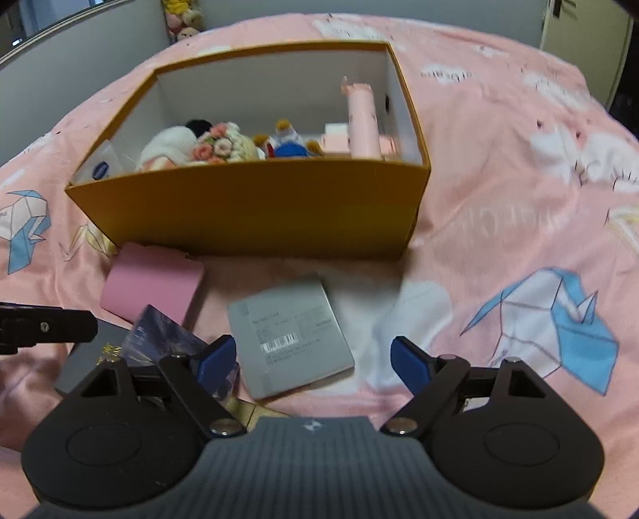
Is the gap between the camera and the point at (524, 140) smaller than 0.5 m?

yes

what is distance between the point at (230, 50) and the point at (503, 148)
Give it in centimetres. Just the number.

32.7

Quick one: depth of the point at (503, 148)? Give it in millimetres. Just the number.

258

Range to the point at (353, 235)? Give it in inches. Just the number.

9.0

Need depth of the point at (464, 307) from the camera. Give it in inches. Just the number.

7.4

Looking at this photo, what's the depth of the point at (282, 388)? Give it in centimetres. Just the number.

20.3

